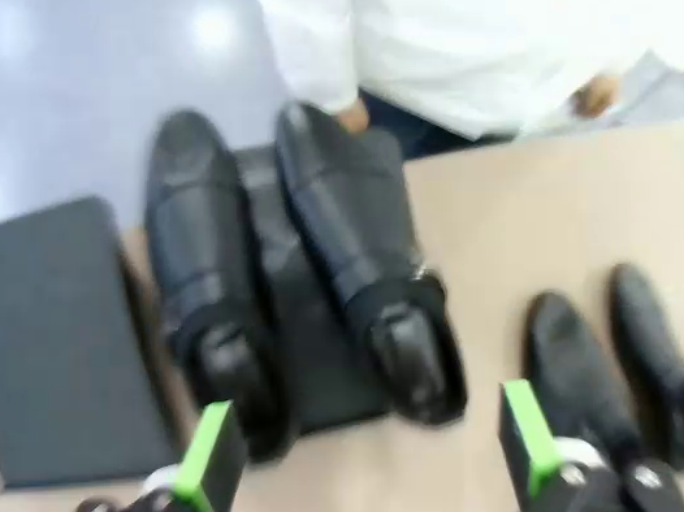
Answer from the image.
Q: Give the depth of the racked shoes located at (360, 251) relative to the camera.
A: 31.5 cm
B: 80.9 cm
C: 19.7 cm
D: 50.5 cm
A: A
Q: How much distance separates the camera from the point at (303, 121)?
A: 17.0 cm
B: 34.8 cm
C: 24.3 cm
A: B
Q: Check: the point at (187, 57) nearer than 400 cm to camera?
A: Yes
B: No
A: A
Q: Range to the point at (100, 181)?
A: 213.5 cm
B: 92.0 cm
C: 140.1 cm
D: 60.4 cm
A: C
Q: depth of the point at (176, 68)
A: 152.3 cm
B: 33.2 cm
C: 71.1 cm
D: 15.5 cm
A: A
